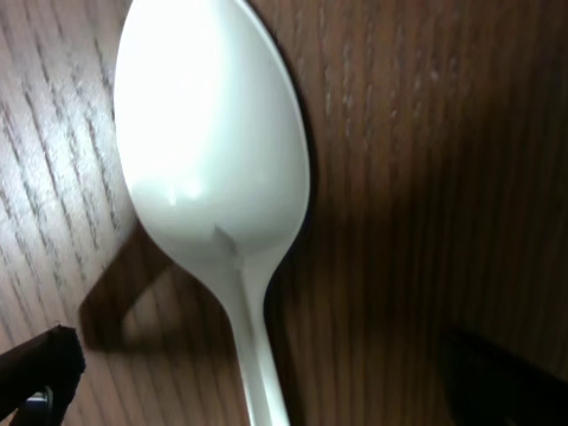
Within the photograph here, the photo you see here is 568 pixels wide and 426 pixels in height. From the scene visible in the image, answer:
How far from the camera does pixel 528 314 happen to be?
95 mm

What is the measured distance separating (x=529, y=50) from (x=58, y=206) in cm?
9.9

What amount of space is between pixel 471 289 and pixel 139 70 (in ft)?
0.283

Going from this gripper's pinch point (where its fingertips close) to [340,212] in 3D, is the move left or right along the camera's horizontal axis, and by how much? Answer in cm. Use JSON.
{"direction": "right", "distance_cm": 2.0}

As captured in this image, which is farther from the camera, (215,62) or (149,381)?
(149,381)

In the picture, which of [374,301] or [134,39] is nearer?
[134,39]

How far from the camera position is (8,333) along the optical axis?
0.094m

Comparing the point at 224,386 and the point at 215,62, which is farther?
the point at 224,386

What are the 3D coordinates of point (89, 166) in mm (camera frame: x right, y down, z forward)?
(-41, -10, 78)

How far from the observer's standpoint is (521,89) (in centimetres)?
7.6

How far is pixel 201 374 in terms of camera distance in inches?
3.96

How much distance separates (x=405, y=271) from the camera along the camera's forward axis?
90 mm

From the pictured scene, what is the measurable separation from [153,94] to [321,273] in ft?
0.174

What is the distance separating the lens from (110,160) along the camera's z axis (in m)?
0.078

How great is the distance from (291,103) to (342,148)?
14 millimetres

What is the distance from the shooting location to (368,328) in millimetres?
96

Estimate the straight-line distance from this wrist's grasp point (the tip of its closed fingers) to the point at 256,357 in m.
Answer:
0.003

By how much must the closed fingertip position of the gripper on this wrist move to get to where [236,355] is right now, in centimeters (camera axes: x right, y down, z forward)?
(-0.4, 0.3, 0.4)

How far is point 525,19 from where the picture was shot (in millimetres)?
71

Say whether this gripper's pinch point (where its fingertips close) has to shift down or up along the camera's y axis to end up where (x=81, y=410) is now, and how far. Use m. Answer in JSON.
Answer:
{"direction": "down", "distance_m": 0.023}

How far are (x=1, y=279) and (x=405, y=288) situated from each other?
0.319 ft

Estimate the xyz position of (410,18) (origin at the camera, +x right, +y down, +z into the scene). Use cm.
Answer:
(2.2, -3.5, 7.0)

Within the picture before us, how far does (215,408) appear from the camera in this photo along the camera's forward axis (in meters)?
0.106

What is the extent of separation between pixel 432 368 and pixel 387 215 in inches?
1.80

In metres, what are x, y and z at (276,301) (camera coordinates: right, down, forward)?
(-0.002, 0.021, 0.092)
